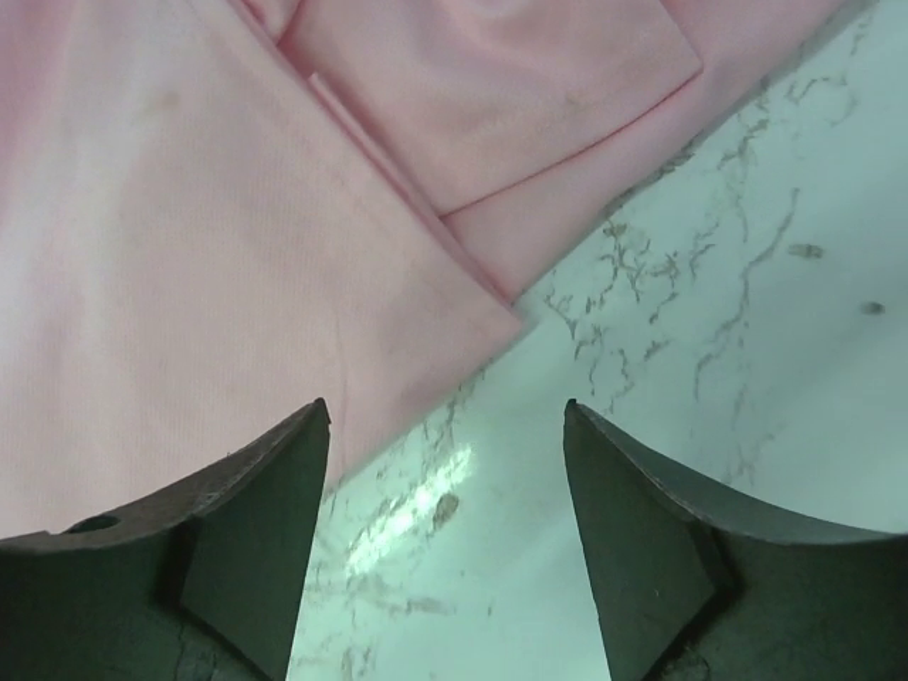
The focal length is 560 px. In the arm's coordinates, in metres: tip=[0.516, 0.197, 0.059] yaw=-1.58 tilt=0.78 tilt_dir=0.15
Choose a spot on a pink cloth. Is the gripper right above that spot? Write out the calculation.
Pink cloth: at (229, 178)
Going straight down, the gripper lands at: (464, 389)
Error right in the picture ≈ -0.072 m
Error up in the picture ≈ 0.069 m
Picture right, in the arm's axes = (cos(yaw), sin(yaw)) = (cos(-1.58), sin(-1.58)) = (-0.009, -1.000)
Picture up, in the arm's axes = (-sin(yaw), cos(yaw)) = (1.000, -0.009)
Move = error right * picture right + error up * picture up = -0.072 * (-0.009, -1.000) + 0.069 * (1.000, -0.009) = (0.070, 0.071) m
Goal = tip + move = (0.516, 0.197) + (0.070, 0.071) = (0.586, 0.268) m
Distance to move = sqrt(0.070^2 + 0.071^2) = 0.100 m
Lined up (within 0.02 m)? 0.100 >= 0.02, so no
